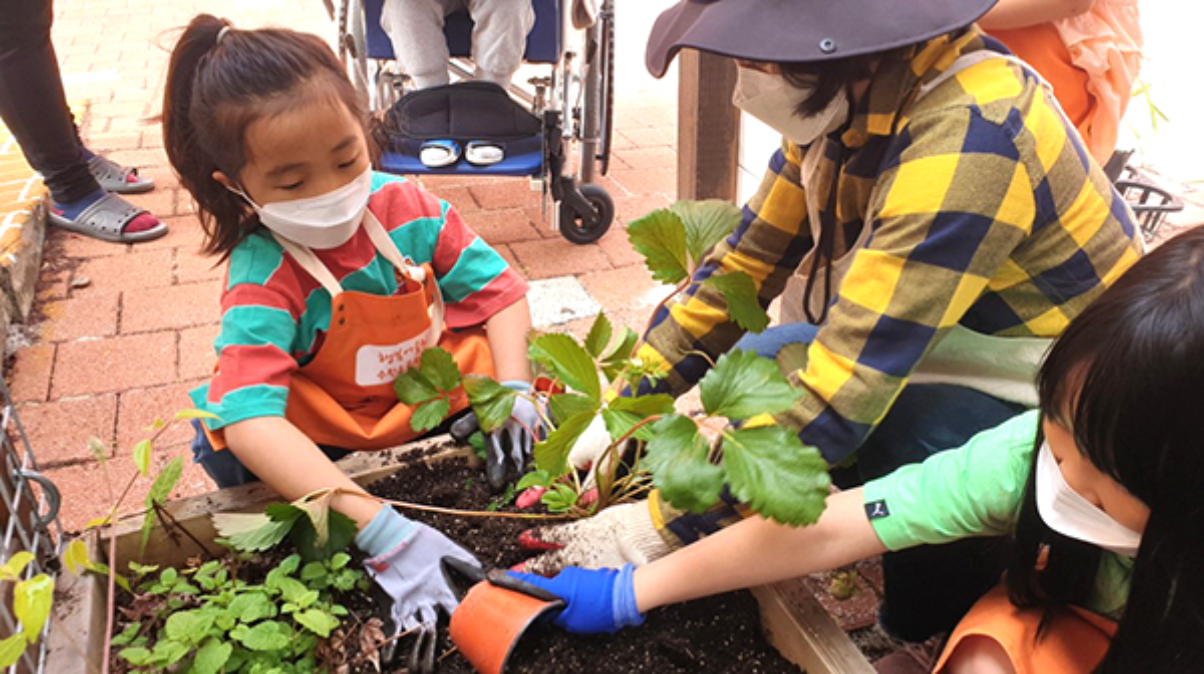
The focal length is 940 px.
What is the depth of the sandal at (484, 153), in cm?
255.3
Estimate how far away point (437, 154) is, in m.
2.50
